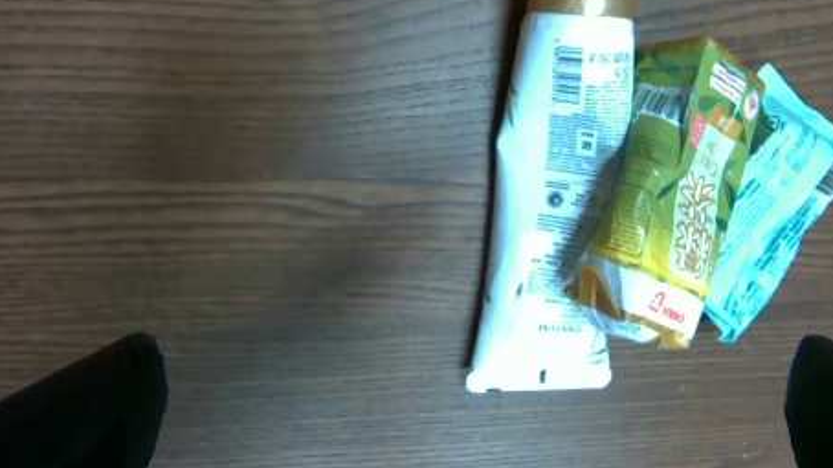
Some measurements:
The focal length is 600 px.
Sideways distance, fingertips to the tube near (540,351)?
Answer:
1.4 inches to the right, more or less.
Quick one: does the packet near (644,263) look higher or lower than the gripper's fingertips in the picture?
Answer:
The packet near (644,263) is higher in the picture.
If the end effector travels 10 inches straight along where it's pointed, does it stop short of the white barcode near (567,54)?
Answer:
No.
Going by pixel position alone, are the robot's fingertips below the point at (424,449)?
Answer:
No.
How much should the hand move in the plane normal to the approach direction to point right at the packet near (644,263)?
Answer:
Move the gripper 2.9 inches to the right and 2.9 inches down.
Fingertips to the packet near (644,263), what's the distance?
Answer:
It's 6.5 inches.
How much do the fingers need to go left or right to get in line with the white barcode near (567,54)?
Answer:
That's 1.7 inches to the right.
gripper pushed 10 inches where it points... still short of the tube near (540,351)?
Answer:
No.
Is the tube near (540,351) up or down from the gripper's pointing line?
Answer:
In the gripper's own frame, the vertical direction toward the tube near (540,351) is down.
